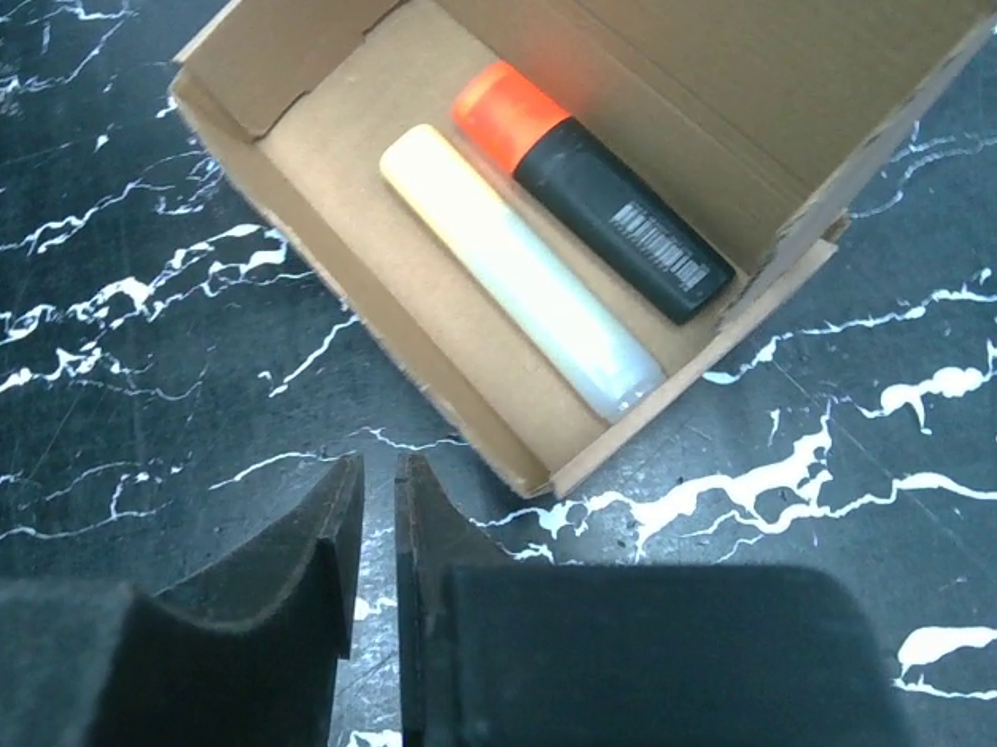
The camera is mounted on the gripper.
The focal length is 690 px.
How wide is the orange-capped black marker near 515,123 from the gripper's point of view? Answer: 2.6 cm
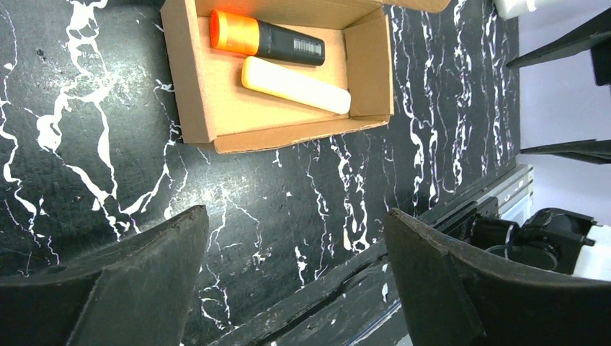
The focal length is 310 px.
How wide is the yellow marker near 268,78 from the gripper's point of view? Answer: 2.4 cm
